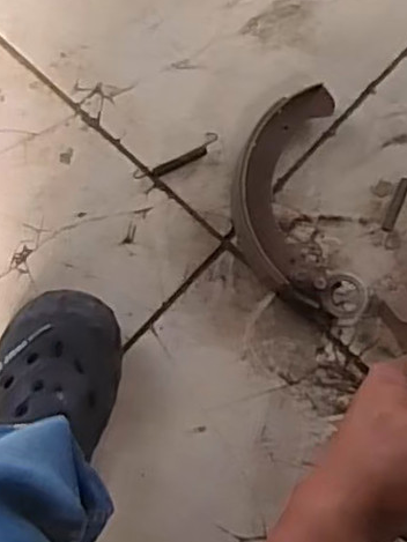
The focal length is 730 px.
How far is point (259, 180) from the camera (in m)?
0.72
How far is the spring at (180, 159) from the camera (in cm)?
76.5
